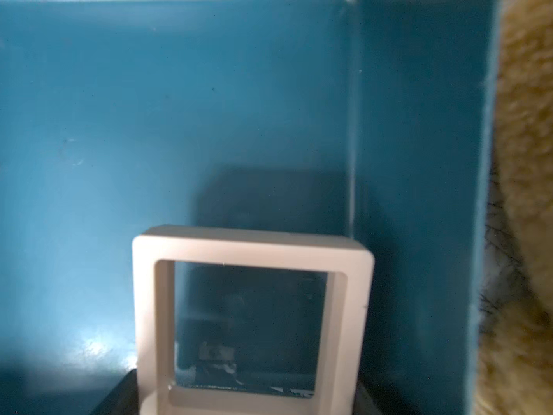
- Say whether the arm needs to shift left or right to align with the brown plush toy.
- Right.
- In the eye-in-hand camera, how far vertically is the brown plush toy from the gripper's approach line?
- 7 millimetres up.
